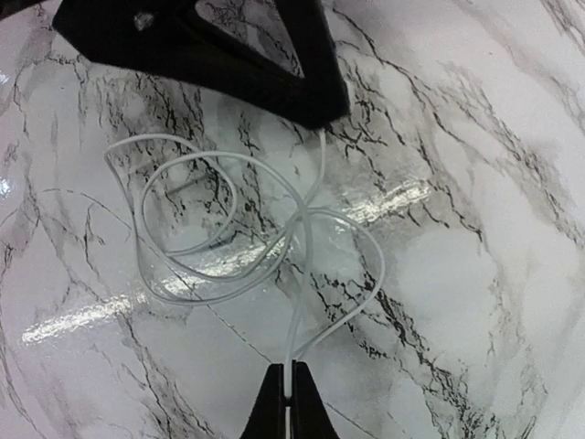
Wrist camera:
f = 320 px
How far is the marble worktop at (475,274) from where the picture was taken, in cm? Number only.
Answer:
11.2
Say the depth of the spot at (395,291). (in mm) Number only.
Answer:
115
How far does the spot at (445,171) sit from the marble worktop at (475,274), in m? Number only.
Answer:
0.044
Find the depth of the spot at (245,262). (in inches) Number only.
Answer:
4.8
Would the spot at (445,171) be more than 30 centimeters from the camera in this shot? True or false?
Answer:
False.
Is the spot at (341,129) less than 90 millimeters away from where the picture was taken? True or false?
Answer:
False.
